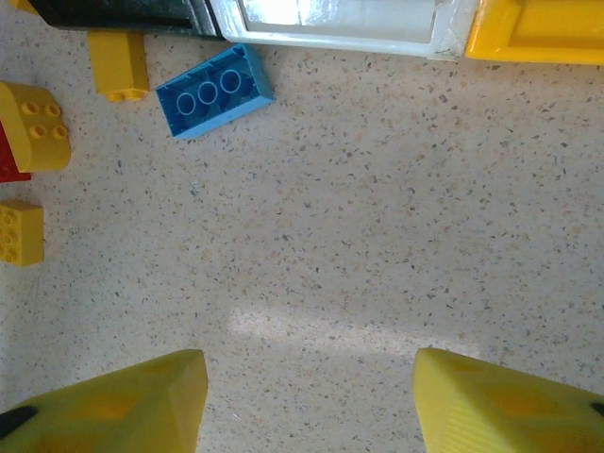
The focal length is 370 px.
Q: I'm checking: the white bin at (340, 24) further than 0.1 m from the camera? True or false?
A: True
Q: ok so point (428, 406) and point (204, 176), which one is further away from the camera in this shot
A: point (204, 176)
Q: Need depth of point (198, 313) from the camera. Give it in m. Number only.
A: 0.277
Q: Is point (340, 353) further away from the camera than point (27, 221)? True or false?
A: False
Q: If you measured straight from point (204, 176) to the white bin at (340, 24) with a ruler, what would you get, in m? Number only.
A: 0.131
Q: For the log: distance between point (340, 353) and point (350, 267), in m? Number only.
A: 0.062
